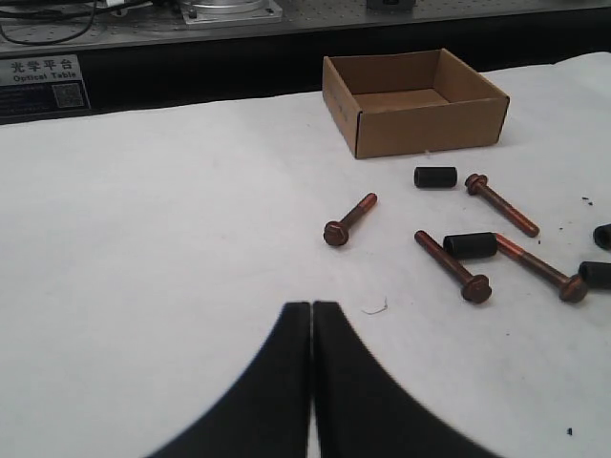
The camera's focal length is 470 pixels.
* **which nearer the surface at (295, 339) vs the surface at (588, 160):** The surface at (295, 339).
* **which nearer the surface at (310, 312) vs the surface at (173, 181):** The surface at (310, 312).
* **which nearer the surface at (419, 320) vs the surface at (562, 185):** The surface at (419, 320).
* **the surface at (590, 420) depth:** 9 inches.
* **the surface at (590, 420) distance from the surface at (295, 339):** 9 inches.
